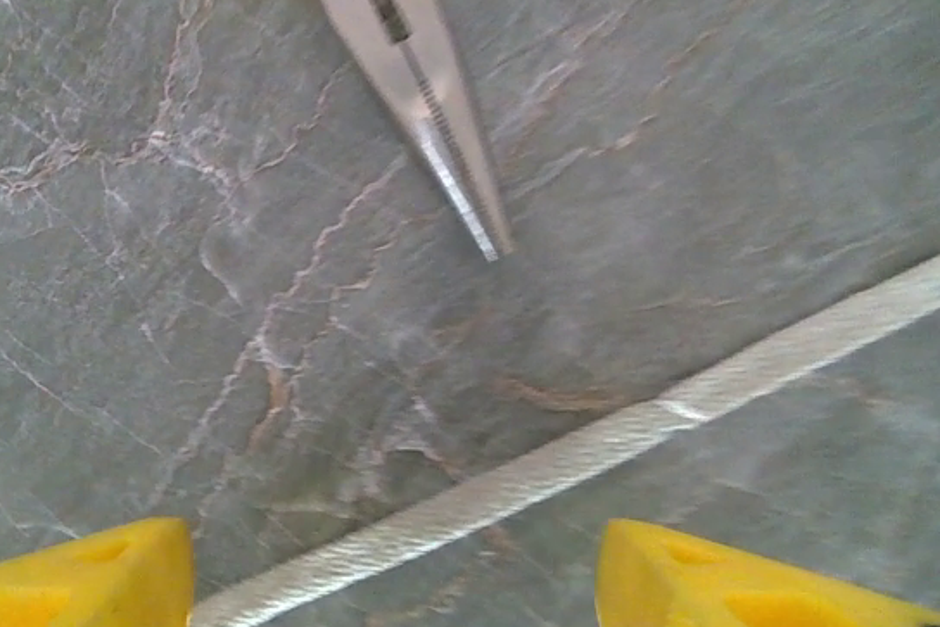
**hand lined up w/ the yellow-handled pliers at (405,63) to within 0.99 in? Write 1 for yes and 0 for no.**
0

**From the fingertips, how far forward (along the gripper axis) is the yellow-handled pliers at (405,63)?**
Roughly 4.8 cm.

